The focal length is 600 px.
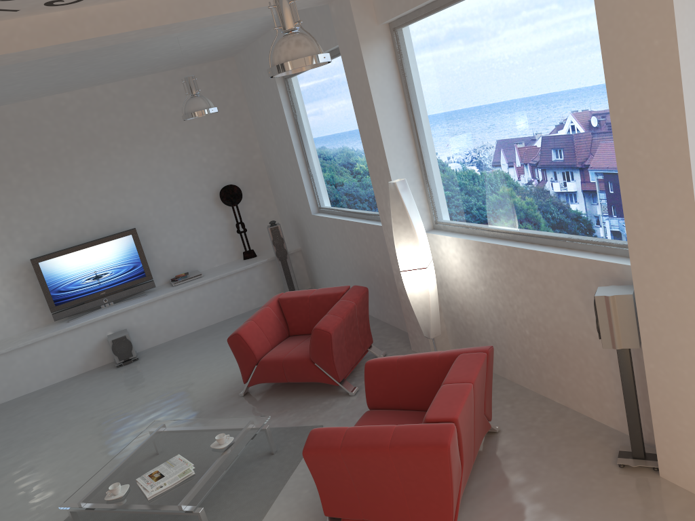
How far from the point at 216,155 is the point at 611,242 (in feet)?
21.0

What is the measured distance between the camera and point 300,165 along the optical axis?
25.5 ft

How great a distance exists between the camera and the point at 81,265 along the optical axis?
8019 millimetres

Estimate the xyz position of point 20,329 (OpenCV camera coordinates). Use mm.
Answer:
(-4365, 918, 8023)

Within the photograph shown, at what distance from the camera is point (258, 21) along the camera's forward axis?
6333 millimetres

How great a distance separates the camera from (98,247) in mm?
8070

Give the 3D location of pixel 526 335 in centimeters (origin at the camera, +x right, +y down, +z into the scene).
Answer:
(135, 56, 453)

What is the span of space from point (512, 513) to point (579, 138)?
7.36 ft

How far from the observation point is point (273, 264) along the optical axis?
875 centimetres

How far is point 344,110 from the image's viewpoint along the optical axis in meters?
6.34

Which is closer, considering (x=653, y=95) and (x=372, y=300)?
(x=653, y=95)

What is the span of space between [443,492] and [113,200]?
6.64 meters

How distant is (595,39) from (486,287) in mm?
2093

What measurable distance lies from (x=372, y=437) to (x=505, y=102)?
2376 mm

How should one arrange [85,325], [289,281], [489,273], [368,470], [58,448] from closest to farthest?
[368,470] → [489,273] → [58,448] → [85,325] → [289,281]

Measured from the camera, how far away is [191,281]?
8.43 m

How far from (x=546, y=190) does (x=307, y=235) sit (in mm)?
4744

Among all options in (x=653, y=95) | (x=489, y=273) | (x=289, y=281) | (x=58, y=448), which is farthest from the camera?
(x=289, y=281)

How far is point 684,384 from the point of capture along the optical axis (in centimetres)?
309

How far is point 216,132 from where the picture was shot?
8761mm

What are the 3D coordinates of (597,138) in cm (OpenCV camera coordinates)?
(145, -71, 349)

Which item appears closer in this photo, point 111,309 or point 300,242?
point 111,309

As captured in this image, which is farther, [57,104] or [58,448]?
[57,104]
